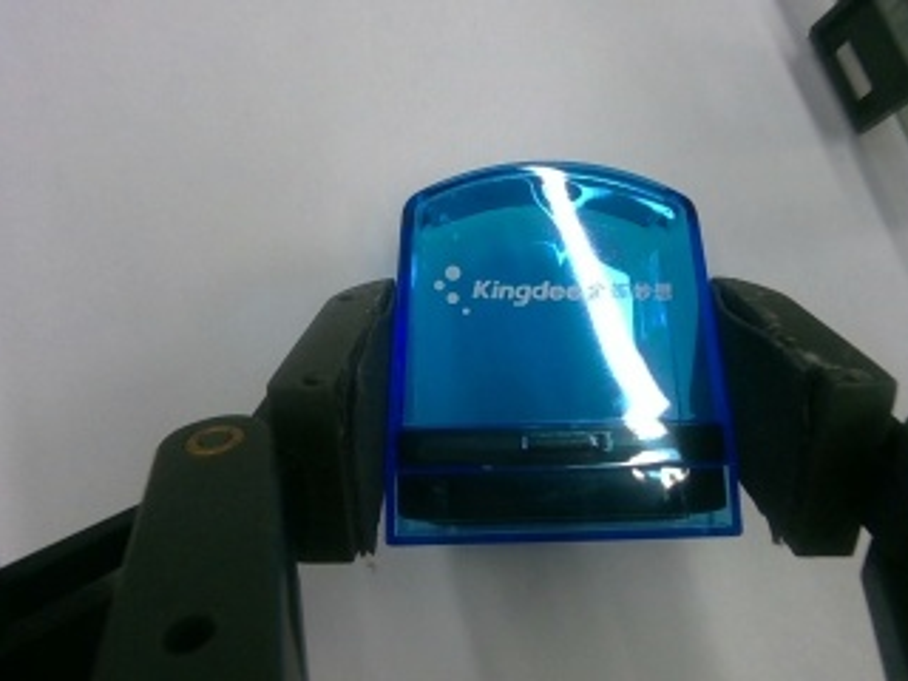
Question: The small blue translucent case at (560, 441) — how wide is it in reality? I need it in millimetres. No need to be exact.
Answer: About 47 mm

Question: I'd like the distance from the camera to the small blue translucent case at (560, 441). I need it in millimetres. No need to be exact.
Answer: About 85 mm

